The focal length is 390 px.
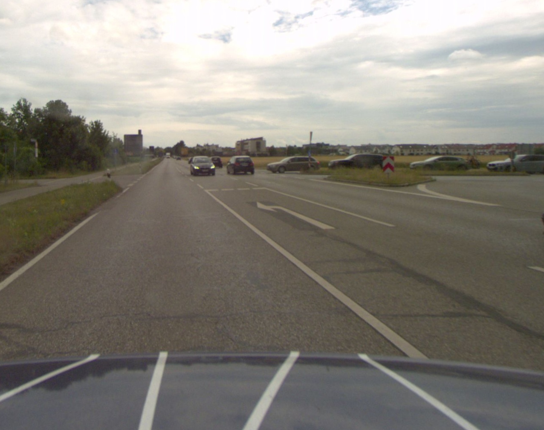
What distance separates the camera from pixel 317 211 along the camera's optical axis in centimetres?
1198

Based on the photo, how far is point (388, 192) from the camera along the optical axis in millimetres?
17770

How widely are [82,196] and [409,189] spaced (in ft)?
45.9

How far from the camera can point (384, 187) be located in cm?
1900

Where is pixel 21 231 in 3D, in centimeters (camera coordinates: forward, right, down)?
(766, -553, 46)

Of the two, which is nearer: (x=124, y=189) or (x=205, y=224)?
(x=205, y=224)

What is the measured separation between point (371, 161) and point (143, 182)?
13475 millimetres

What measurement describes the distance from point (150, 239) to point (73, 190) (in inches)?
500

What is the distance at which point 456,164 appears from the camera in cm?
3813

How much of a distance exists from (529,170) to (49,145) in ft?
144

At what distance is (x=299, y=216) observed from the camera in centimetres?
1119

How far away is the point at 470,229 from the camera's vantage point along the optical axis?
9.69 m

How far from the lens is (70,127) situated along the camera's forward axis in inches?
1487

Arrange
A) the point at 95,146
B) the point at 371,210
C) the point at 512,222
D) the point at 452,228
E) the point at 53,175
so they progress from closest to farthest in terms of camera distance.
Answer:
1. the point at 452,228
2. the point at 512,222
3. the point at 371,210
4. the point at 53,175
5. the point at 95,146

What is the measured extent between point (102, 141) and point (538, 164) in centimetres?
5515

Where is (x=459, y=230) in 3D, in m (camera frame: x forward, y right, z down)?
(9.63, 3.67, 0.22)

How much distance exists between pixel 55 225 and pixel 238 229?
4.17 metres

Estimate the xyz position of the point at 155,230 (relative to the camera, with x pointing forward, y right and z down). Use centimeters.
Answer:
(884, -273, 40)

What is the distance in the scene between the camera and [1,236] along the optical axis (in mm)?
7319

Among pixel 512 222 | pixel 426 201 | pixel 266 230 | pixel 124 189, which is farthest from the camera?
pixel 124 189

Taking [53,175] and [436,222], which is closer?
[436,222]

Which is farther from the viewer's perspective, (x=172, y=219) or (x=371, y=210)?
(x=371, y=210)

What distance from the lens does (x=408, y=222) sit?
10538mm
